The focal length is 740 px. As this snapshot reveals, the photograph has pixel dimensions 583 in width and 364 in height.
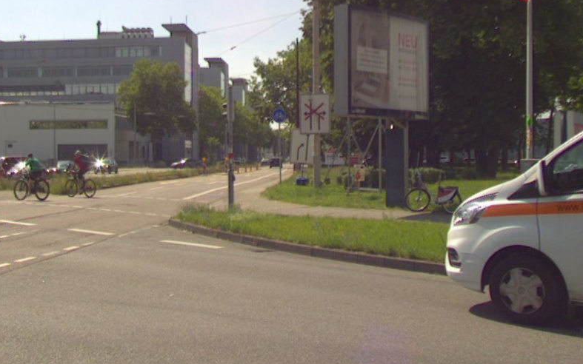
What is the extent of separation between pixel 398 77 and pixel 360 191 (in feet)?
24.7

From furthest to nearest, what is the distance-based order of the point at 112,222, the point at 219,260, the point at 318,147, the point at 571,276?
the point at 318,147 → the point at 112,222 → the point at 219,260 → the point at 571,276

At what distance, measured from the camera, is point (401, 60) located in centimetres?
2095

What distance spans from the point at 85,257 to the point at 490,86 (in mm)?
39069

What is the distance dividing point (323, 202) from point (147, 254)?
11.7 meters

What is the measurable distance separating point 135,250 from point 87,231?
350 centimetres

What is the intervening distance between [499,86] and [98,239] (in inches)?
1441

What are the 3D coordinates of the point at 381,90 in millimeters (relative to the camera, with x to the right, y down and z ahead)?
(2387, -2403, 20200)

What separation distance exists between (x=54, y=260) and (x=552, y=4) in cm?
4065

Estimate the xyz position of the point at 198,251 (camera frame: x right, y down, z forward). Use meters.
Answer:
(-1.54, 1.12, 12.13)

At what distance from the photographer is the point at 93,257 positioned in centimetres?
1095

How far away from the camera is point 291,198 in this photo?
24550mm

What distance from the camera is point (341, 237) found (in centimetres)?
1193

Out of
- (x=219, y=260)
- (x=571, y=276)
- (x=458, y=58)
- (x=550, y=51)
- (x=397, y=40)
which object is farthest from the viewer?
(x=458, y=58)

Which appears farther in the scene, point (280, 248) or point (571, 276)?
point (280, 248)

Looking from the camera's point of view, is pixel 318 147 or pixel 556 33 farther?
pixel 556 33

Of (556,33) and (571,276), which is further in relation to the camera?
(556,33)

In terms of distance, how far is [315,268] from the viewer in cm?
1024

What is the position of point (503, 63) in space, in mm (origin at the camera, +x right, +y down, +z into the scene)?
(12092, -6642, 43700)

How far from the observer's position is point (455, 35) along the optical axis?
42.9 meters

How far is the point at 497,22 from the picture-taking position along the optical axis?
144 ft

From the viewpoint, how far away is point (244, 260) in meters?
11.0

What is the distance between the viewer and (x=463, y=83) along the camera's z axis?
46.7m
